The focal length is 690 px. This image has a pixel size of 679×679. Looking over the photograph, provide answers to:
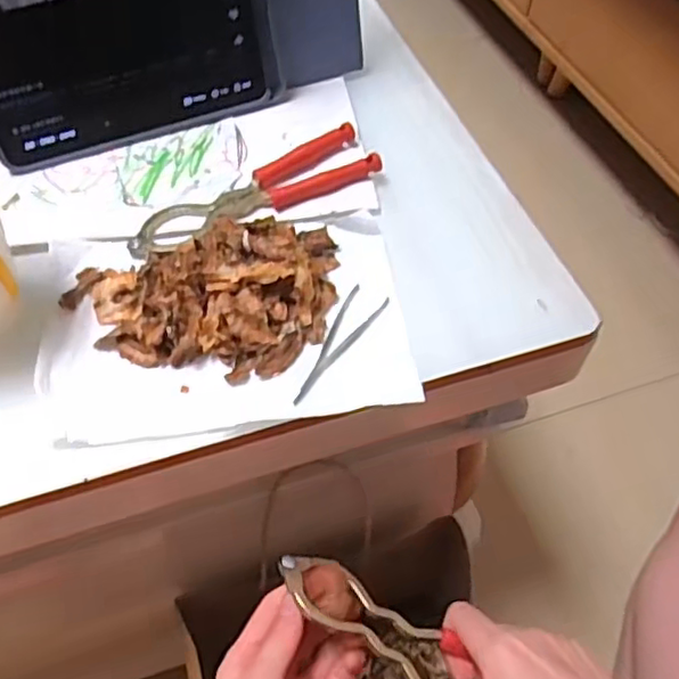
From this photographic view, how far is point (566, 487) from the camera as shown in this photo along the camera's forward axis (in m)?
0.88

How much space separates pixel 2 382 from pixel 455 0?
142.6cm

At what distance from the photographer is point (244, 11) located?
17.23 inches

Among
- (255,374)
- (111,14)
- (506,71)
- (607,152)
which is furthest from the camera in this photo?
(506,71)

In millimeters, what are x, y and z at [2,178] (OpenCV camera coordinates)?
(-215, -103, 442)

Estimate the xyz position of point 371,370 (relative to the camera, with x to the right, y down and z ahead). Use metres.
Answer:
(0.017, 0.016, 0.357)

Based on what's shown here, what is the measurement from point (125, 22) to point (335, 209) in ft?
0.55

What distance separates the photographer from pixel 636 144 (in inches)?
42.58

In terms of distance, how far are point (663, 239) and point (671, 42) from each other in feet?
0.99

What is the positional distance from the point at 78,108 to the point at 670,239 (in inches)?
38.25

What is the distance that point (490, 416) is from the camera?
0.47m

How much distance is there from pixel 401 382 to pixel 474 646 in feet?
0.46

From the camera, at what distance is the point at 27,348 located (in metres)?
0.36

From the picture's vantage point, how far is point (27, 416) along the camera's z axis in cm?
34.1

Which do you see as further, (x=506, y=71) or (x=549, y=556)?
(x=506, y=71)

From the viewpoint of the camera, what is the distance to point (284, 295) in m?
0.37

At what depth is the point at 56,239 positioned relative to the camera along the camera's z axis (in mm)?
408

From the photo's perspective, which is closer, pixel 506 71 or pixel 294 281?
pixel 294 281

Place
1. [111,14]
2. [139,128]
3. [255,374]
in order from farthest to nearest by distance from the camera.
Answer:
[139,128] > [111,14] > [255,374]

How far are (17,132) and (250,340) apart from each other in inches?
8.45

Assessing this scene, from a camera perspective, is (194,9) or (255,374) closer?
(255,374)

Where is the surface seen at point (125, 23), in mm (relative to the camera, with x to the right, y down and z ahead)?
(-128, -189, 416)

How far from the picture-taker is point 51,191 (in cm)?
43.4
